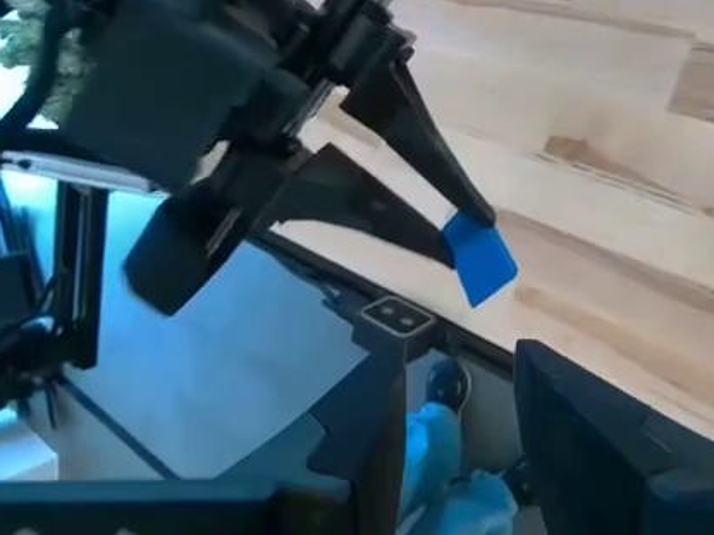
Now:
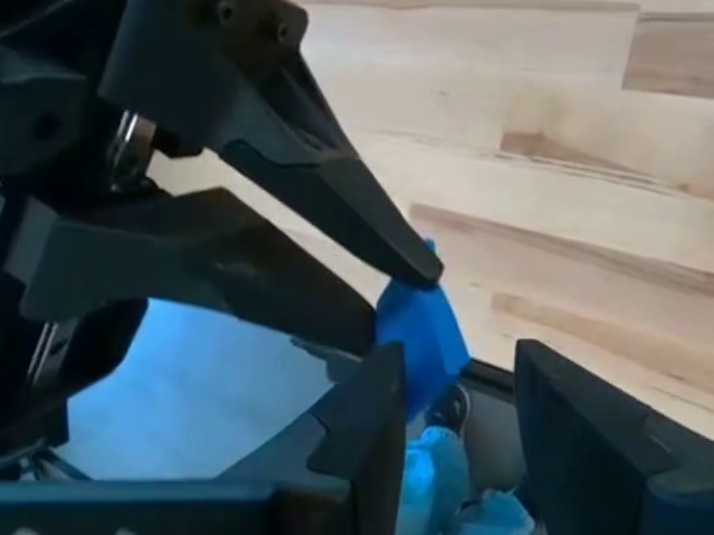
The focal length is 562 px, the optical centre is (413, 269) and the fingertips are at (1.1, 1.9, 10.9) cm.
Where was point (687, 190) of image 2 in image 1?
[712, 213]
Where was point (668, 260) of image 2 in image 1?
[684, 276]
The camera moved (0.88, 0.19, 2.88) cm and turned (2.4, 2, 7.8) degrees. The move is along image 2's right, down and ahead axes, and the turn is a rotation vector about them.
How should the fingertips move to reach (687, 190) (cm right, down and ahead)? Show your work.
Match in image 1: (712, 213)
Lens distortion: small
Without the rotation = (712, 213) rotated by (-2.4, -2, -7.8) degrees = (678, 200)
Parallax in y = 200 - 190 = 10 px
Pixels from centre = 200 - 269 = -69 px
Depth = (focal length * move down - pixels from centre * move ahead) / parallax = (562 * 0.19 - (-69) * 2.88) / 10 = (106.78 - (-198.72)) / 10 = 305.5 / 10 = 30.6 cm
Right of the camera = (x - centre x) * depth / focal length = (687 - 413) * 30.6 / 562 = 14.9 cm
Down from the camera = (y - centre y) * depth / focal length = (190 - 269) * 30.6 / 562 = -4.3 cm
Offset = (right, down, depth) - fingertips = (14.9, -4.3, 30.6) - (1.1, 1.9, 10.9) = (13.8, -6.2, 19.7) cm
Between the fingers? no
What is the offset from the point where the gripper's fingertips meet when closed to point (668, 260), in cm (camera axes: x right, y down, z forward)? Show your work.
Match in image 1: (684, 276)
Lens distortion: small
Without the rotation = (684, 276) rotated by (-2.4, -2, -7.8) degrees = (660, 264)
Parallax in x = 660 - 668 = -8 px, too small to triangulate
Estimated depth ≈ 30.9 cm
Right of the camera = (x - centre x) * depth / focal length = (668 - 413) * 30.9 / 562 = 14.0 cm
Down from the camera = (y - centre y) * depth / focal length = (260 - 269) * 30.9 / 562 = -0.5 cm
Offset = (right, down, depth) - fingertips = (14.0, -0.5, 30.9) - (1.1, 1.9, 10.9) = (12.9, -2.4, 20.0) cm
Between the fingers? no
